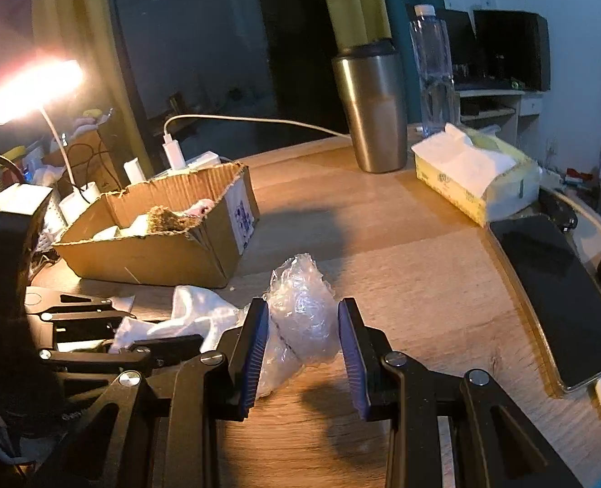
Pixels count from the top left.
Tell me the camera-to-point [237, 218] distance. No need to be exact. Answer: 255mm.
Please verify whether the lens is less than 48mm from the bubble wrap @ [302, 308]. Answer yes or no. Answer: no
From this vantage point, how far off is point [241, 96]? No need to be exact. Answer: Looks like 780mm.
